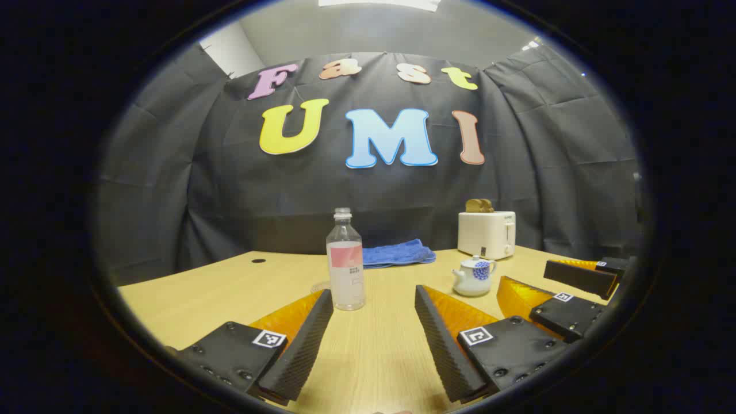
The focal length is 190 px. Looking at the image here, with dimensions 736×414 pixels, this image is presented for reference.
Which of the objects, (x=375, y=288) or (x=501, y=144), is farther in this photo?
(x=501, y=144)

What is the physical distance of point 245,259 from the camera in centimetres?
60.5

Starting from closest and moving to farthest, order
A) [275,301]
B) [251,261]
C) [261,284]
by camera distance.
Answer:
[275,301] < [261,284] < [251,261]

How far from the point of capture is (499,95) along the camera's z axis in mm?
701

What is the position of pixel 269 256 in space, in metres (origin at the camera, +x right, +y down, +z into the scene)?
(-0.409, 0.222, 0.667)

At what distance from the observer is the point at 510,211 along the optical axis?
67.0 cm

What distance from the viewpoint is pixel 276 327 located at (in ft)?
0.258

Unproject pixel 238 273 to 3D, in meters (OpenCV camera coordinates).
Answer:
(-0.408, 0.229, 0.439)

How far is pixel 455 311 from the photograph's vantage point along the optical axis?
9.5cm

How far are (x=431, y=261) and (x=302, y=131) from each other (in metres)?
0.768

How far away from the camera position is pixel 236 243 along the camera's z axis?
71.3cm

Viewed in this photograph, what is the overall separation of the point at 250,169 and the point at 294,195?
0.899 ft

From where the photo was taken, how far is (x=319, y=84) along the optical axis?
70.6cm

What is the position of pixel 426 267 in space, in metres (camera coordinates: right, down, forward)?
(0.178, 0.197, 0.512)

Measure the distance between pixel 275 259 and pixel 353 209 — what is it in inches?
15.17

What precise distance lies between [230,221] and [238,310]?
0.617m

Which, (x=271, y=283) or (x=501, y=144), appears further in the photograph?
(x=501, y=144)

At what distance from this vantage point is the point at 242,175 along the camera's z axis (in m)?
0.683

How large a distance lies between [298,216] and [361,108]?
0.585m

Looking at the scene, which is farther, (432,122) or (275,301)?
(432,122)

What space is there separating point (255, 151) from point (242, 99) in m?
0.499

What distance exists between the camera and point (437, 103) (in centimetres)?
69.1

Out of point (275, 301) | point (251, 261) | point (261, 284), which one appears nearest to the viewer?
point (275, 301)
